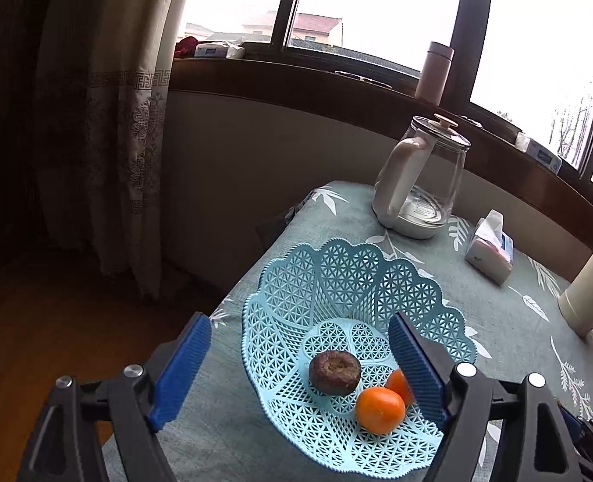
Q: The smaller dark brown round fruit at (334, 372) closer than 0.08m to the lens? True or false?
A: false
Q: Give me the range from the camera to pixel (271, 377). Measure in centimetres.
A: 17.7cm, roughly.
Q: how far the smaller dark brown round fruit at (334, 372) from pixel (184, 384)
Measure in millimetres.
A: About 139mm.
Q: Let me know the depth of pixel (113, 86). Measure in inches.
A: Depth: 24.4in.
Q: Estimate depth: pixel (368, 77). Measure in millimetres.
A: Around 628mm.
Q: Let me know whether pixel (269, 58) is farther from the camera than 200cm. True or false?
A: false
